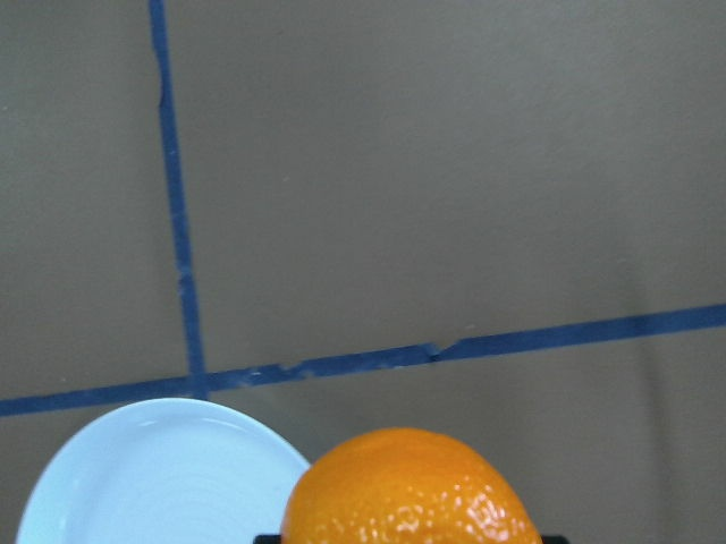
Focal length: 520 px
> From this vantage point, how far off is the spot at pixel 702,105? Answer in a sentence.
Relative to the camera, the spot at pixel 702,105 sits at a depth of 24.7 centimeters.
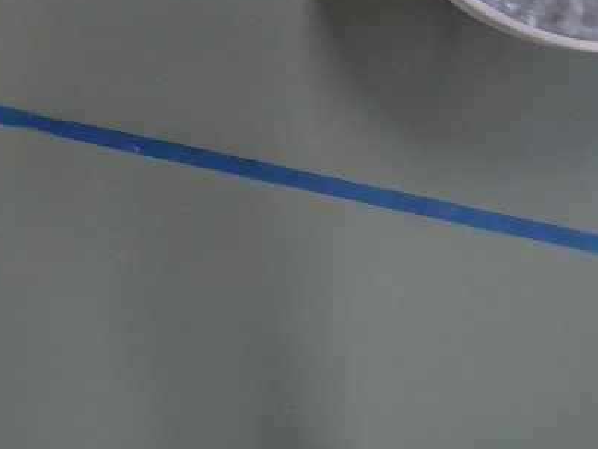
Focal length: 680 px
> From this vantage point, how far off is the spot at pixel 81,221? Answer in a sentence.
Relative to the camera, the spot at pixel 81,221 sits at a depth of 36.4 centimeters.
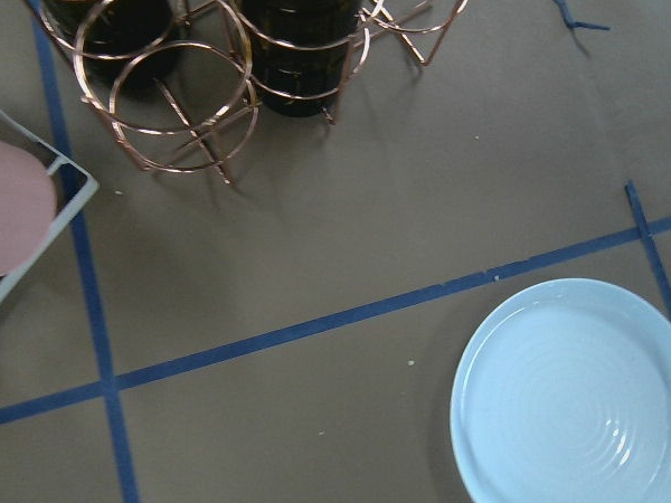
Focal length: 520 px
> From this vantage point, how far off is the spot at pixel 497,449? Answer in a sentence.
Relative to the camera, the spot at pixel 497,449 sits at a depth of 35.5 centimeters.
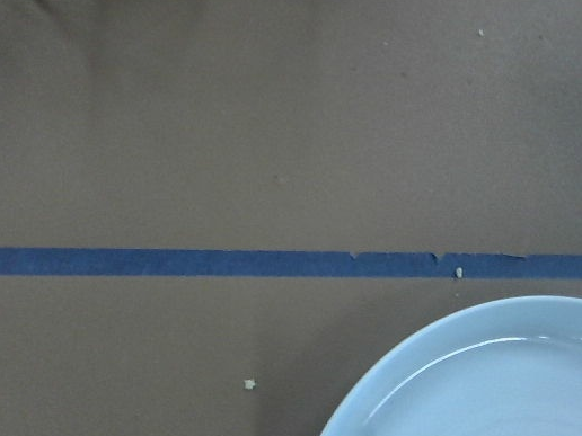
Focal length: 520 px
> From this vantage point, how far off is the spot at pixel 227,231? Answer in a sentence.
Relative to the camera, the spot at pixel 227,231 sits at a depth of 19.1 centimeters.
